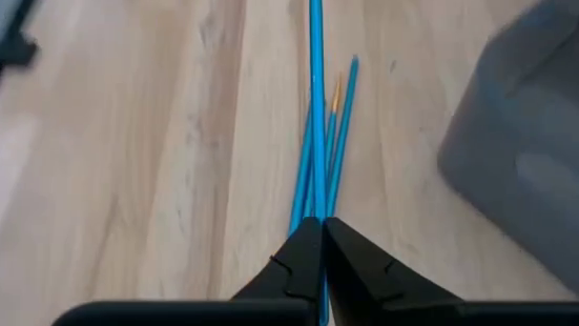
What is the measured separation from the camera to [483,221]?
0.618 ft

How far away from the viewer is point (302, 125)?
0.224 meters

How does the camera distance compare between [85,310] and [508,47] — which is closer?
[85,310]

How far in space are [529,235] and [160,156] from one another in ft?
0.705

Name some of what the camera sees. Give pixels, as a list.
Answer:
- thin blue brush (313, 86)

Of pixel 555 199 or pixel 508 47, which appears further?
pixel 508 47

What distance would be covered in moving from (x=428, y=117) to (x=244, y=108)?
12.2 cm

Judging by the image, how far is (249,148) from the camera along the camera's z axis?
21.8 cm

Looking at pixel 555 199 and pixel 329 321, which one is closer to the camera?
pixel 555 199

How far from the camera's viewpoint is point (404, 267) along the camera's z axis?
0.228ft

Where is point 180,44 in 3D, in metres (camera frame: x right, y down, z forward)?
(-0.085, -0.092, 0.265)

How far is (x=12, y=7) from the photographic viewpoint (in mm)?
295

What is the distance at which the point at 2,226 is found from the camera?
0.205m

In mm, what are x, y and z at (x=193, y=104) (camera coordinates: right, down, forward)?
(-67, -41, 238)

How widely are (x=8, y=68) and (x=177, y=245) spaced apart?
21.0 cm

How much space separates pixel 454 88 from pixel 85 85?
265mm

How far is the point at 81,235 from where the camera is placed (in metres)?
0.199

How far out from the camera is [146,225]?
19.9cm
